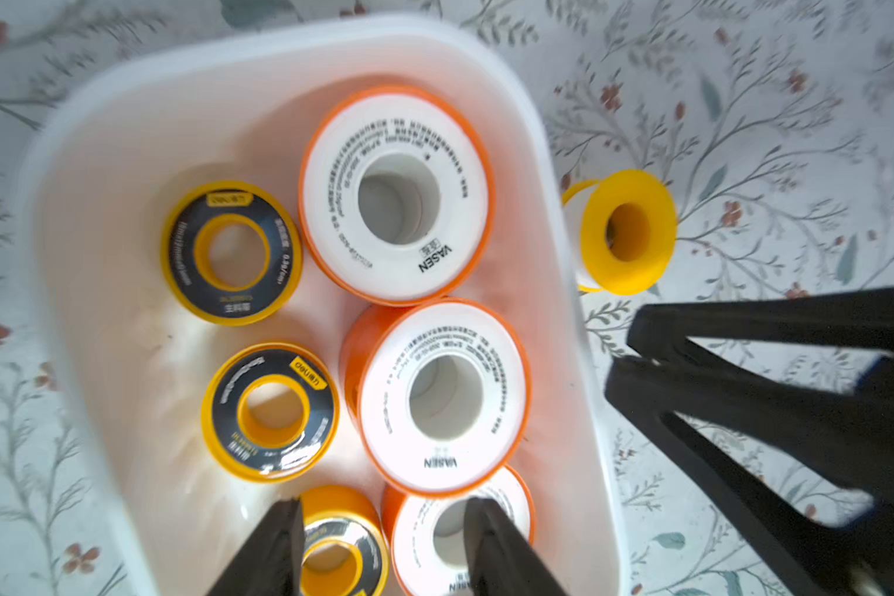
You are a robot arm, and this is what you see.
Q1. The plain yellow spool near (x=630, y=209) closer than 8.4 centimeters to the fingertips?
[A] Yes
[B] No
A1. B

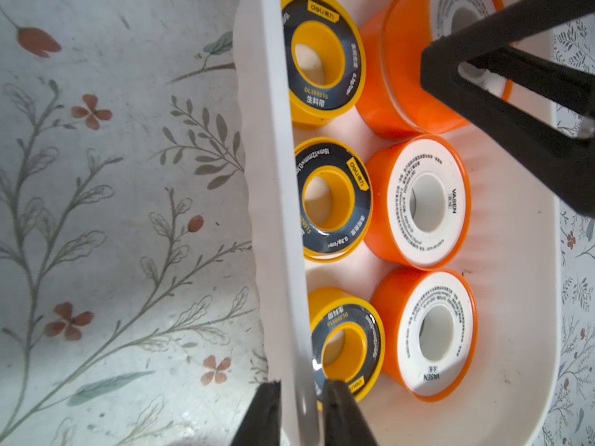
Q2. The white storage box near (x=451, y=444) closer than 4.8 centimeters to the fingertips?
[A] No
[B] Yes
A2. A

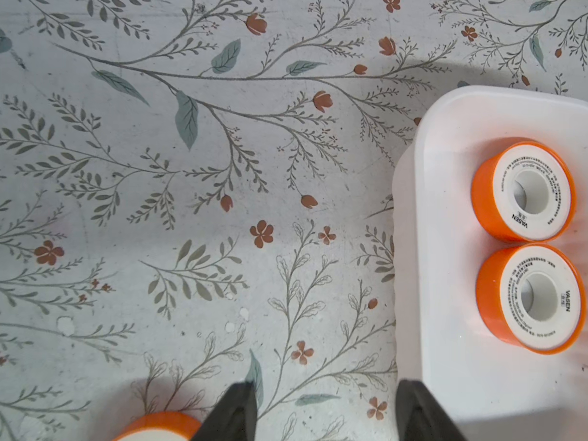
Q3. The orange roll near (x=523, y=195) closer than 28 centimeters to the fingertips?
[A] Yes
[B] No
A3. A

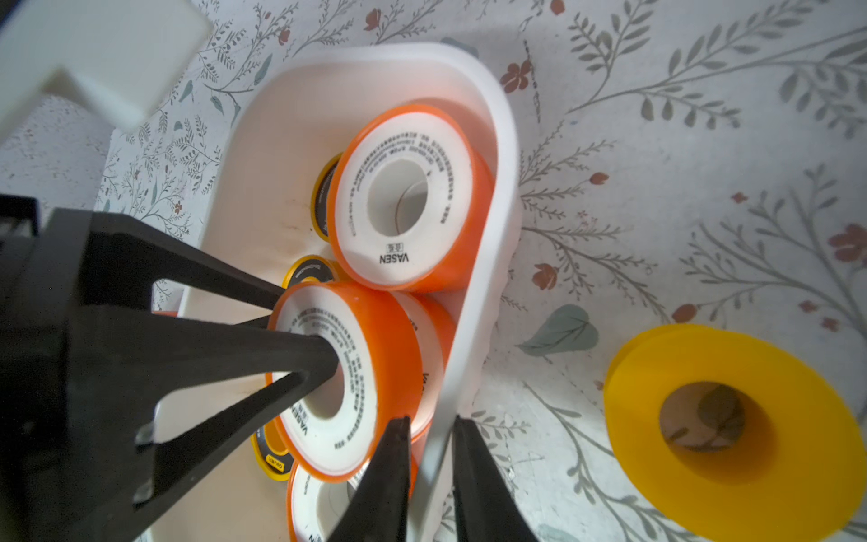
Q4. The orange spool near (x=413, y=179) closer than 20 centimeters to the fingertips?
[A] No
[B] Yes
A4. B

